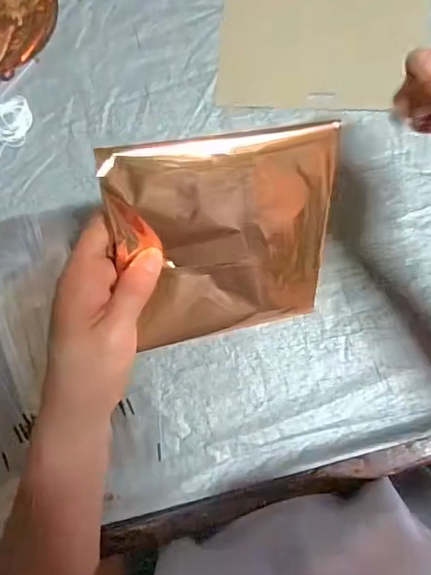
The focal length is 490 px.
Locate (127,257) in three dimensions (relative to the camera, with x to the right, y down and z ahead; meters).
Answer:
(-0.055, -0.018, 0.301)

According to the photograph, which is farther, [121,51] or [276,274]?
[121,51]

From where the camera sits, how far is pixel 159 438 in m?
0.415

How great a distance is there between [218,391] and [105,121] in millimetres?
276

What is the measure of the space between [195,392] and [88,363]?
5.92 inches

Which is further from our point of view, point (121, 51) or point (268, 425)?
point (121, 51)

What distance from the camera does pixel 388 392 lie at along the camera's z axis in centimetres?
40.9

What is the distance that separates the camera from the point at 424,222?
0.430m

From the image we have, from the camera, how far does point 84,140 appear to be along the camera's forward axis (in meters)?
0.466

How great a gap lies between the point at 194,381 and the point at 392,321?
7.03 inches

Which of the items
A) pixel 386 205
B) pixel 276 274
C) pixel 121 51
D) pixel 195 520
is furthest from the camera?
pixel 121 51

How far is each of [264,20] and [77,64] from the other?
0.609 feet

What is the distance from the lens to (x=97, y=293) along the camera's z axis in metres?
0.293

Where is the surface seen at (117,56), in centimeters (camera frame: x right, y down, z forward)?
(-9.6, -22.6, 47.6)

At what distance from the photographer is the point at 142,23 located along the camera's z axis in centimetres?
48.0

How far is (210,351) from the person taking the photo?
42.5cm

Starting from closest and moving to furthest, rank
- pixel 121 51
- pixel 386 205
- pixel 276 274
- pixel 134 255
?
pixel 134 255
pixel 276 274
pixel 386 205
pixel 121 51

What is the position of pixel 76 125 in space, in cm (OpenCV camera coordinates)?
(-13.4, -15.6, 46.7)

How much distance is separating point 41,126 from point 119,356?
0.928 feet

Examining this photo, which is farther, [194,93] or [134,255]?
[194,93]

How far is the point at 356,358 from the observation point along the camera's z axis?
417 mm

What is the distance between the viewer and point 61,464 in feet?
1.025

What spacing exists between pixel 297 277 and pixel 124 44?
30.6 cm
